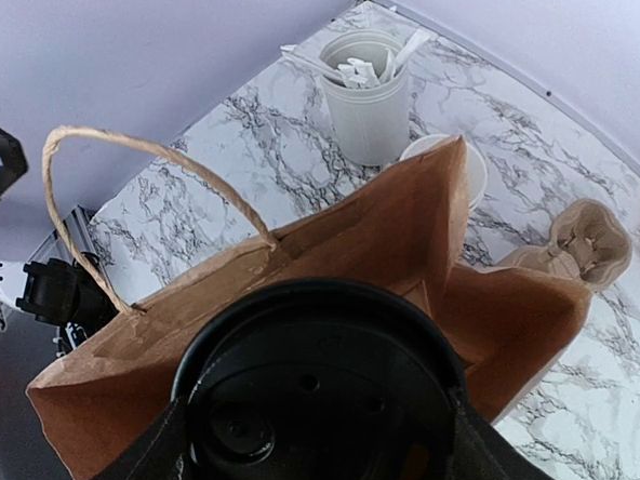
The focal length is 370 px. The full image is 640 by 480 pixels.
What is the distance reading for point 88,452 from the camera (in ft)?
0.466

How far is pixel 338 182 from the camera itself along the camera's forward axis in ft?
1.669

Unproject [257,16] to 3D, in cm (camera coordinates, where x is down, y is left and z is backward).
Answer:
(-40.6, 11.2, -59.0)

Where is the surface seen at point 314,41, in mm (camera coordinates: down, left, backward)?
(-369, 10, -630)

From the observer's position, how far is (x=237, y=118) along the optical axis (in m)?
0.593

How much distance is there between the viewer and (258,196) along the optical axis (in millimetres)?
526

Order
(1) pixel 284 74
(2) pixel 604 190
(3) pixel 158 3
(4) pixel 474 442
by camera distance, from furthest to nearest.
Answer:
(1) pixel 284 74
(3) pixel 158 3
(2) pixel 604 190
(4) pixel 474 442

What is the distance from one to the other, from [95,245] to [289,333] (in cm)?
60.4

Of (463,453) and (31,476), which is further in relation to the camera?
(31,476)

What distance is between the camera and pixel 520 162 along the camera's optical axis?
46.4cm

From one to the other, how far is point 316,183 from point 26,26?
19.10 inches

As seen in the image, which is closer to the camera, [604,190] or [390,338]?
[390,338]

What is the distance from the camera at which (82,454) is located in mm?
140

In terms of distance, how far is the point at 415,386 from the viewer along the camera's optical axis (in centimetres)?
8.4

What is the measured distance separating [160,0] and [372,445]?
0.616 m

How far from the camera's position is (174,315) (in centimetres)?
16.2

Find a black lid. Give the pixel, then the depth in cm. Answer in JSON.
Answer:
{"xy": [321, 396], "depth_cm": 8.4}

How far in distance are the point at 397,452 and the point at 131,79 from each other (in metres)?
0.632
